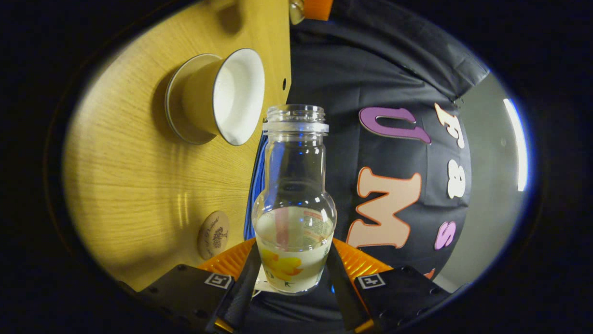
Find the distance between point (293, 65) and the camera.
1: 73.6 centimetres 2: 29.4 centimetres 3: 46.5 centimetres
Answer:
1
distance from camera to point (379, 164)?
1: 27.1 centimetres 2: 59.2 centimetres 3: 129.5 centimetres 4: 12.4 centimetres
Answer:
2
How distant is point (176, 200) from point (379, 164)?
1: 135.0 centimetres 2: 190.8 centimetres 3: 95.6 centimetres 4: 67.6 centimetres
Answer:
4
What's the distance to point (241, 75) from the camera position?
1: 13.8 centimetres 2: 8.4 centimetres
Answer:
1
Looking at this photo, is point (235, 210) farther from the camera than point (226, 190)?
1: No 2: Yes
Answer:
2
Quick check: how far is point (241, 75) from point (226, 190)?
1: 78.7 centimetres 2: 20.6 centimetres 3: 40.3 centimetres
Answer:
2
